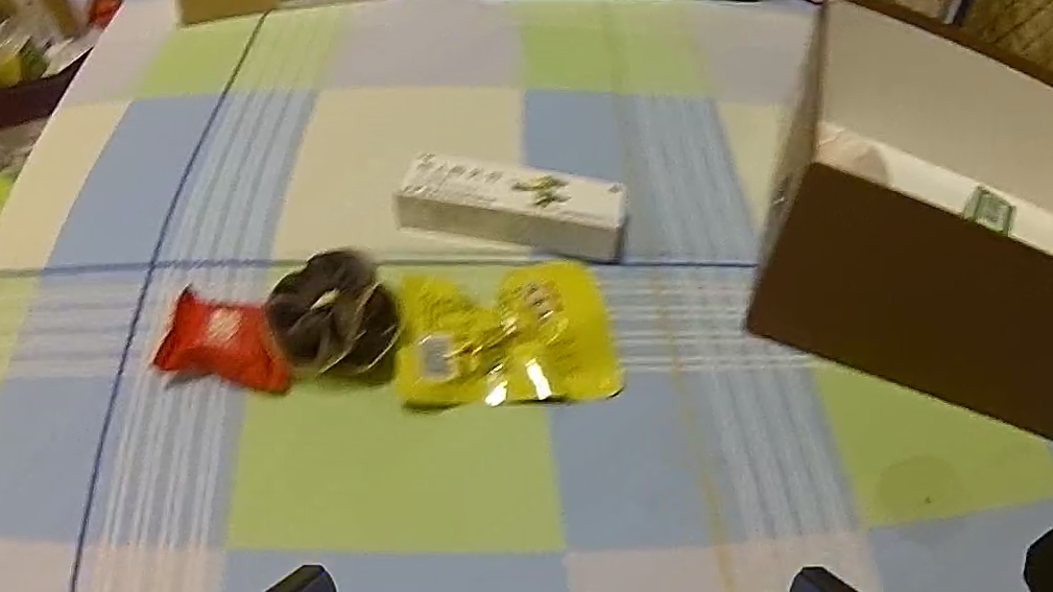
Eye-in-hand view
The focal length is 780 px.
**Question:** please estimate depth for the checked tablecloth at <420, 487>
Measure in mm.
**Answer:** 343mm

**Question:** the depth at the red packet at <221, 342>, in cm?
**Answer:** 34.9cm

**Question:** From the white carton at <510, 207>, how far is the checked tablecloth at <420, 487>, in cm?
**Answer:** 16.7cm

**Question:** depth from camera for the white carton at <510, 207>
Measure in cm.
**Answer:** 42.1cm

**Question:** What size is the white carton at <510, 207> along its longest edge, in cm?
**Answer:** 12.8cm

